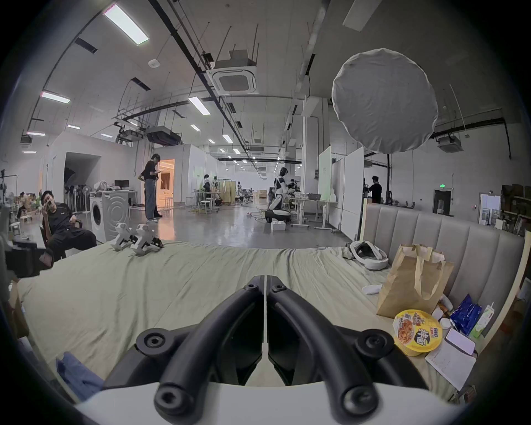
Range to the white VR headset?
roughly 744 mm
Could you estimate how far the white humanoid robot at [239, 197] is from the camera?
roughly 7064 mm
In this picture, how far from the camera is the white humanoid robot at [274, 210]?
roughly 4237 mm
